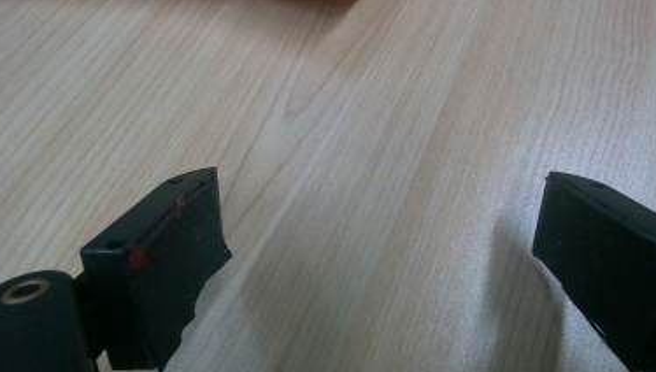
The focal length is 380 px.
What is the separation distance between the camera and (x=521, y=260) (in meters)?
0.101

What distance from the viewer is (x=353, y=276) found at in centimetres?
10.6

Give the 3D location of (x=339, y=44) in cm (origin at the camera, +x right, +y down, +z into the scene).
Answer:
(0.4, -5.3, 14.2)

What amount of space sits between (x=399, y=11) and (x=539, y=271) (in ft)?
0.346

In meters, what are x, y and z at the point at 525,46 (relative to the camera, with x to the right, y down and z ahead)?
(0.070, -0.049, 0.130)

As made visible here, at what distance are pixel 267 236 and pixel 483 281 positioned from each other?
0.062 meters

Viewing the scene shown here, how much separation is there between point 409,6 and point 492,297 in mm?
110

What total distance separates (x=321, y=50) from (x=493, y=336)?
11.0 centimetres

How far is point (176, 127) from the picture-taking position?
13.7 centimetres

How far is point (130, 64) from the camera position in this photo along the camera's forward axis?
0.504 feet

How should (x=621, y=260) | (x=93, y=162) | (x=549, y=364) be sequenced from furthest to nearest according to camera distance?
(x=93, y=162) > (x=549, y=364) > (x=621, y=260)

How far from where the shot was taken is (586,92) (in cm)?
11.9

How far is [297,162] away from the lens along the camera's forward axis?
12.4 centimetres

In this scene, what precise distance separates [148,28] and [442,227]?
0.144m

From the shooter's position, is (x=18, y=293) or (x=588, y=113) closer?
(x=18, y=293)

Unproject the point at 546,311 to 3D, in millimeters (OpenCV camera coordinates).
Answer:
(56, 32, 95)

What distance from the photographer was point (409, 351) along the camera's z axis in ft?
0.315

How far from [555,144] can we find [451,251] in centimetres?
4.8

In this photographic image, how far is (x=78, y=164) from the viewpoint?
0.447 ft

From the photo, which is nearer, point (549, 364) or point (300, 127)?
point (549, 364)

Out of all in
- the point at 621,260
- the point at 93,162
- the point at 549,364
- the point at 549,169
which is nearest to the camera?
the point at 621,260

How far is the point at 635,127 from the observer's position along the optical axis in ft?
0.366

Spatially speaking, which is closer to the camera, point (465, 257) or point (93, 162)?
point (465, 257)
